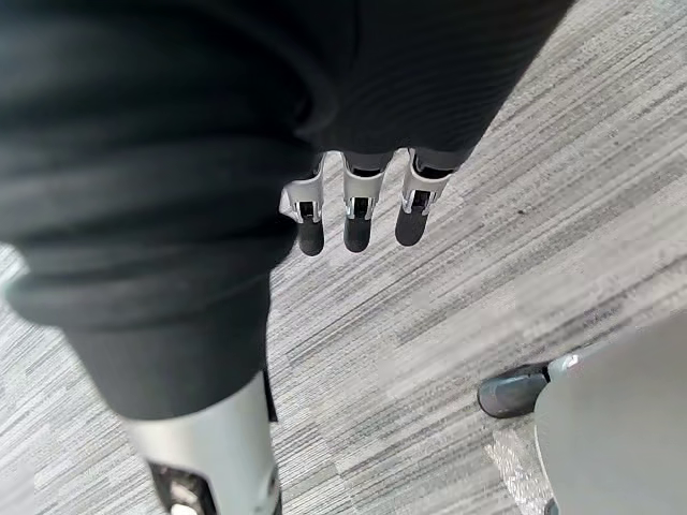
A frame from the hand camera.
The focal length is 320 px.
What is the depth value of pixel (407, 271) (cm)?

Around 60.9 centimeters.

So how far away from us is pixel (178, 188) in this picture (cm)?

Around 4.3 centimeters.

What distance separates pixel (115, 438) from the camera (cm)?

Around 81.8 centimeters.

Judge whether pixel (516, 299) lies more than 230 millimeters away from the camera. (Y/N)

Y.

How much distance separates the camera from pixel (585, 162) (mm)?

Around 532 millimeters.

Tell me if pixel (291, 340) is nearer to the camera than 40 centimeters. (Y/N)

N.

